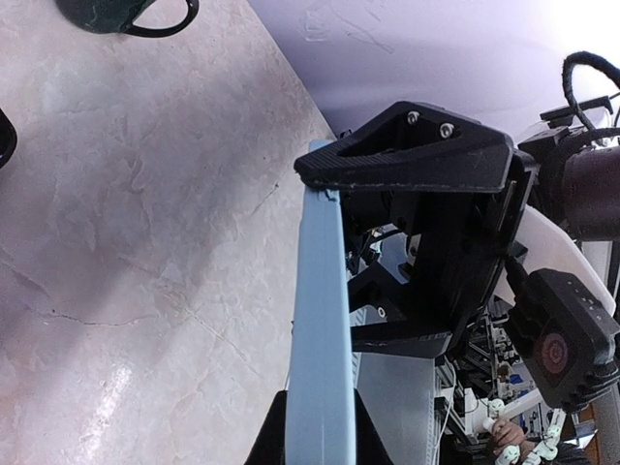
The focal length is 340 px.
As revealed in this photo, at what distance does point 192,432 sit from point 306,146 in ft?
1.253

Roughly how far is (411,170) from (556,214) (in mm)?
129

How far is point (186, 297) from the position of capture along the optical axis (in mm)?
230

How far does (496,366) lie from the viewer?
2.929 metres

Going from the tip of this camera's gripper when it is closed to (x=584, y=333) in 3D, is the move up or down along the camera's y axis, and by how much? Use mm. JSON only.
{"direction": "up", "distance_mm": 18}

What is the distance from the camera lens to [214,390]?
22.4 centimetres

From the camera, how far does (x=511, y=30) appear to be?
45.5 centimetres

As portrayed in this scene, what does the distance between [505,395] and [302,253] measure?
3.143 meters

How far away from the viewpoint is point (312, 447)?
0.164 ft

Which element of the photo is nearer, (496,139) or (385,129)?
(496,139)

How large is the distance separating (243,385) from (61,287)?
0.157 metres

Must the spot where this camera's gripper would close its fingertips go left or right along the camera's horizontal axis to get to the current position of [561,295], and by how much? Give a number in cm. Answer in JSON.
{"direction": "right", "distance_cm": 8.9}

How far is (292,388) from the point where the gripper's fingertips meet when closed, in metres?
0.043

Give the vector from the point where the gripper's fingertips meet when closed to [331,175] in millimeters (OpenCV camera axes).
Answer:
(6, -70, 17)

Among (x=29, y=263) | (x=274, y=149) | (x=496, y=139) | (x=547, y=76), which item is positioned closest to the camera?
(x=496, y=139)

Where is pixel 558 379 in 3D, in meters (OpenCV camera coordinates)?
(0.088, 0.052, 0.092)

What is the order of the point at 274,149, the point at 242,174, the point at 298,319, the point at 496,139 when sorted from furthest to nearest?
the point at 274,149
the point at 242,174
the point at 496,139
the point at 298,319

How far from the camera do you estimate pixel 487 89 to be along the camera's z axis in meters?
0.547

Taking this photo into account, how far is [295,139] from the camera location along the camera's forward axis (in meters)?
0.448

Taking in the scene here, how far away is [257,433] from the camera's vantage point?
0.797 ft

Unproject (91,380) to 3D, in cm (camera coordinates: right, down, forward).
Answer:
(-12.2, 8.2, 15.1)

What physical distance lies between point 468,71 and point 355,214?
0.351 metres

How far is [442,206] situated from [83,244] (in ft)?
0.661

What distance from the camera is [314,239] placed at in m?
0.090

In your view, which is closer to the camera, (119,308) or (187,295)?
(119,308)

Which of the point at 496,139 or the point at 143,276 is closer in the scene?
the point at 496,139

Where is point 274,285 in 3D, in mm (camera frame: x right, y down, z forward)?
(-35, 50, 323)
